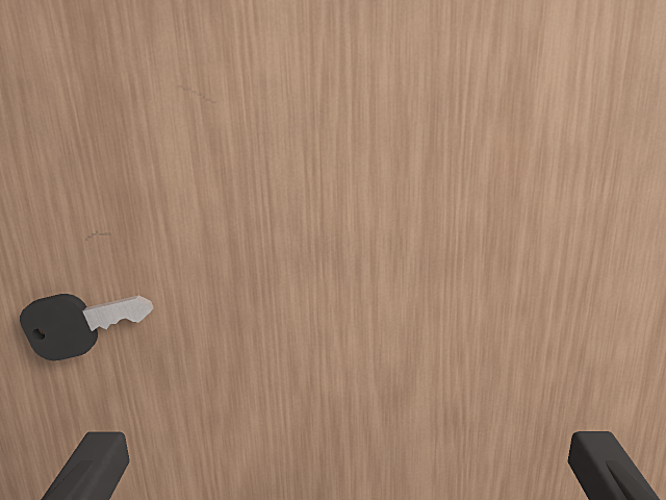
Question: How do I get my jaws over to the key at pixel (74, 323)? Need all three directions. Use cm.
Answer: left 8.5, up 0.5, forward 4.8

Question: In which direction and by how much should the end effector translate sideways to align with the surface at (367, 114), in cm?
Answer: right 0.6

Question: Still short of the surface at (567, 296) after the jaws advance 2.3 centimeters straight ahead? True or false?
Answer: true

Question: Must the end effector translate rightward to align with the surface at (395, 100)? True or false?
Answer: true

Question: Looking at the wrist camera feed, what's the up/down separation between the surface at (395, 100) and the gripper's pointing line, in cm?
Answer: up 7.1

